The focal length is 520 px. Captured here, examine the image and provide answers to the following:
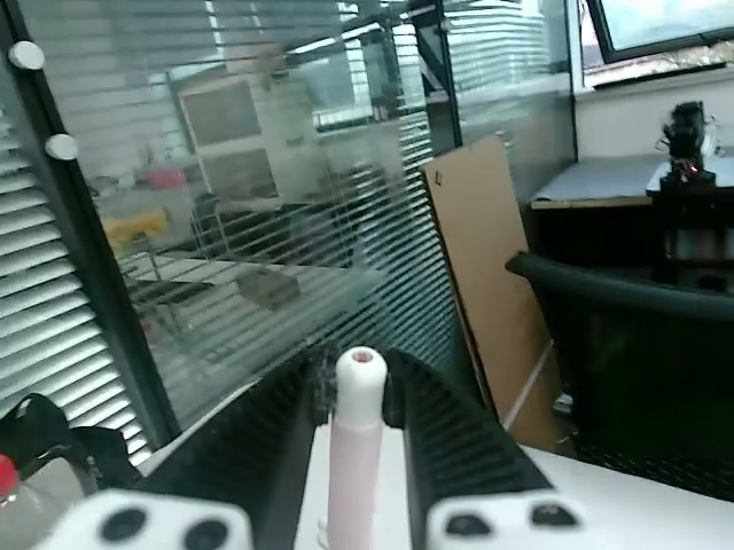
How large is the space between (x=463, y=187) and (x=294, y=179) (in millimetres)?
500

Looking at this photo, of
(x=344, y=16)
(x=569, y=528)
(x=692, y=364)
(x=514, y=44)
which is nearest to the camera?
(x=569, y=528)

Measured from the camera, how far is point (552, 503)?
0.077 m

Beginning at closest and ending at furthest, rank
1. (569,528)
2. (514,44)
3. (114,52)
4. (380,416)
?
(569,528) → (380,416) → (114,52) → (514,44)

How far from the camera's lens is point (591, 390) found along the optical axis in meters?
0.700

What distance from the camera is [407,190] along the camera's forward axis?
123.7cm

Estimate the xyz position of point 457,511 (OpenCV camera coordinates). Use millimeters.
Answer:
(11, 34, 75)

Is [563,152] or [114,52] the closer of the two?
[114,52]

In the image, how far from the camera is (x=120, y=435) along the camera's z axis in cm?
56.2

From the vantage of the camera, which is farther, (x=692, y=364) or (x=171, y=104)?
(x=171, y=104)

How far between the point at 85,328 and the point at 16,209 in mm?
174

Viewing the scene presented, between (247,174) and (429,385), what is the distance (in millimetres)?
828

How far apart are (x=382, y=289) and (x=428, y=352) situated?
248 mm

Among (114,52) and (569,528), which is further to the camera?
(114,52)

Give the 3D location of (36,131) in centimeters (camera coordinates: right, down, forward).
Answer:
(-41.6, -17.5, 62.9)

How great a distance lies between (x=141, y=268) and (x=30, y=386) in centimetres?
20.3

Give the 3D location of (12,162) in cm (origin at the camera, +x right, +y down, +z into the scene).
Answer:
(-44.0, -13.6, 62.0)

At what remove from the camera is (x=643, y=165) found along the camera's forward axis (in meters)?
1.826

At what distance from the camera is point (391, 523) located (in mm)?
548

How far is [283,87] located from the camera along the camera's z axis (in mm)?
935

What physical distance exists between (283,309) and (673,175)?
0.887 m

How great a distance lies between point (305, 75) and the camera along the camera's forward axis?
3.191 ft

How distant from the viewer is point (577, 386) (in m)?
0.727
